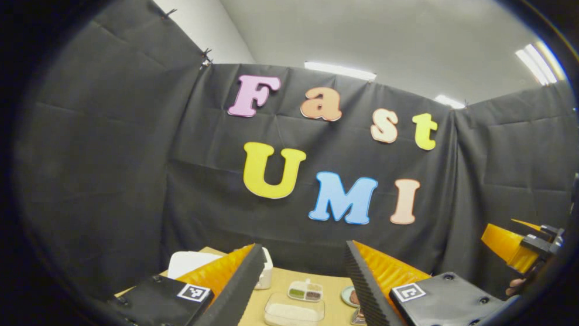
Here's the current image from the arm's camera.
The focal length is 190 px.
Between the divided dish at (304, 291) and the surface at (232, 107), the more distant from the lens is the surface at (232, 107).
The camera is separated from the rice cooker at (187, 264) by 588 mm.
The straight-line distance between the surface at (233, 237) and the surface at (236, 297) is 1074 mm.
Straight-line distance, the divided dish at (304, 291) to the rice cooker at (187, 264): 561 mm.
The camera is separated from the surface at (233, 237) by 1015 mm.
Of the surface at (236, 297) and the surface at (369, 139), the more remote from the camera is the surface at (369, 139).
Of the surface at (460, 163) and the surface at (164, 111), nearest the camera position is the surface at (460, 163).
In this image, the depth of the surface at (383, 233) is roughly 891 mm.
